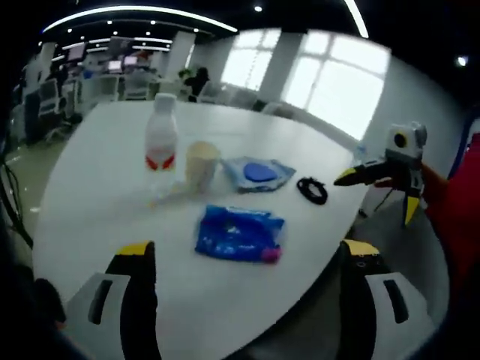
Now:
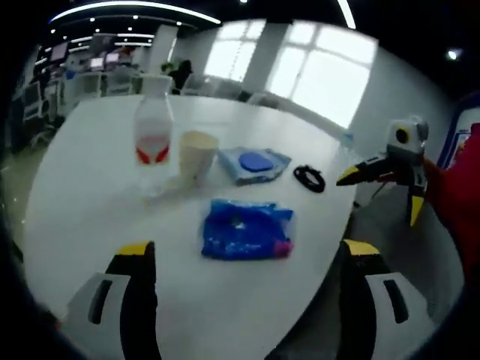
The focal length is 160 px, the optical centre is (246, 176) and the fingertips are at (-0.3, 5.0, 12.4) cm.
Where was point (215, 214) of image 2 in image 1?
[209, 219]
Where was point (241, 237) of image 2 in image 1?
[234, 241]
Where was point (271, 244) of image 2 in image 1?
[259, 249]
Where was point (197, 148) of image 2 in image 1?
[202, 159]
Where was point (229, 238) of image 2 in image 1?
[223, 241]
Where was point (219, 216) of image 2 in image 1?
[213, 220]
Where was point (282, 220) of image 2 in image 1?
[273, 228]
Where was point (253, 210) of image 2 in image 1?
[246, 217]
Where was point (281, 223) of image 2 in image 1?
[272, 231]
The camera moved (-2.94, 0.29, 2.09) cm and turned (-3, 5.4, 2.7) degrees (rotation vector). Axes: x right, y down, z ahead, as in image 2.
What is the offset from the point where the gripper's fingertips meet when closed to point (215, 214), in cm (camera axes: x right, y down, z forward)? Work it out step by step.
In image 1: (209, 219)
Lens distortion: small
With the camera's turn undone = (209, 219) rotated by (3, -5.4, -2.7) degrees = (195, 213)
Shift in x = 195 − 215 = -20 px
Pixels from centre = 195 − 246 = -51 px
Depth = (focal length × move right − pixels from centre × move ahead) ÷ shift = (160 × (-2.94) − (-51) × 2.09) ÷ (-20) = (-470.4 − (-106.59)) ÷ (-20) = -363.81 ÷ (-20) = 18.2 cm
Right of the camera ≈ -3.7 cm
Down from the camera ≈ 4.6 cm
From the fingertips = (right, down, depth) − fingertips = (-3.7, 4.6, 18.2) − (-0.3, 5.0, 12.4) = (-3.4, -0.4, 5.8) cm
Between the fingers? no
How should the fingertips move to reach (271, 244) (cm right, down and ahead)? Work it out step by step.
In image 1: (259, 249)
Lens distortion: small
With the camera's turn undone = (259, 249) rotated by (3, -5.4, -2.7) degrees = (247, 239)
Shift in x = 247 − 271 = -24 px
Pixels from centre = 247 − 246 = 1 px
Depth = (focal length × move right − pixels from centre × move ahead) ÷ shift = (160 × (-2.94) − 1 × 2.09) ÷ (-24) = (-470.4 − 2.09) ÷ (-24) = -472.49 ÷ (-24) = 19.7 cm
Right of the camera ≈ 3.3 cm
Down from the camera ≈ 9.1 cm
From the fingertips = (right, down, depth) − fingertips = (3.3, 9.1, 19.7) − (-0.3, 5.0, 12.4) = (3.6, 4.1, 7.3) cm
Between the fingers? no
